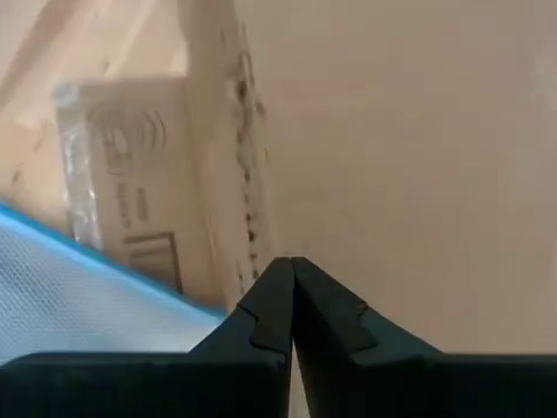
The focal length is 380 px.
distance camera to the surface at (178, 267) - 353 mm
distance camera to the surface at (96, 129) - 348 mm
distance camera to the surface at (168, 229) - 352 mm
